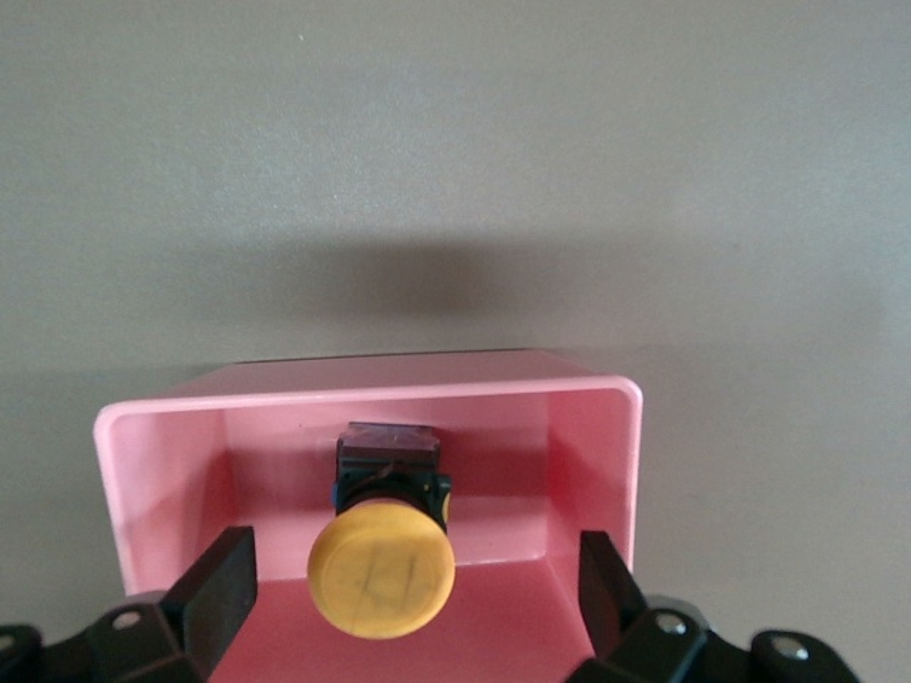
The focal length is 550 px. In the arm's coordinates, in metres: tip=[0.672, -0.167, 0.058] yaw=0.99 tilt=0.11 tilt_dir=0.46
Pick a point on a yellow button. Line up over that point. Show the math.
Yellow button: pixel (382, 571)
Where the gripper would land: (422, 544)
Error right in the picture ≈ -0.011 m
Error up in the picture ≈ 0.006 m (as if seen from straight overhead; perspective puts the point's pixel below the landing spot)
Picture right, in the arm's axes = (cos(yaw), sin(yaw)) = (cos(0.99), sin(0.99)) = (0.549, 0.836)
Picture up, in the arm's axes = (-sin(yaw), cos(yaw)) = (-0.836, 0.549)
Move = error right * picture right + error up * picture up = -0.011 * (0.549, 0.836) + 0.006 * (-0.836, 0.549) = (-0.011, -0.006) m
Target = tip + move = (0.672, -0.167) + (-0.011, -0.006) = (0.661, -0.173) m
Distance to move = sqrt((-0.011)^2 + (-0.006)^2) = 0.013 m
Already lined up (within 0.02 m)? 0.013 < 0.02, so yes
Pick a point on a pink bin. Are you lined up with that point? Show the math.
Pink bin: pixel (598, 456)
Where the gripper would land: (422, 544)
Error right in the picture ≈ 0.058 m
Error up in the picture ≈ 0.020 m
Picture right, in the arm's axes = (cos(yaw), sin(yaw)) = (cos(0.99), sin(0.99)) = (0.549, 0.836)
Picture up, in the arm's axes = (-sin(yaw), cos(yaw)) = (-0.836, 0.549)
Move = error right * picture right + error up * picture up = 0.058 * (0.549, 0.836) + 0.020 * (-0.836, 0.549) = (0.015, 0.059) m
Target = tip + move = (0.672, -0.167) + (0.015, 0.059) = (0.687, -0.108) m
Distance to move = sqrt(0.015^2 + 0.059^2) = 0.061 m
Lined up (within 0.02 m)? 0.061 >= 0.02, so no
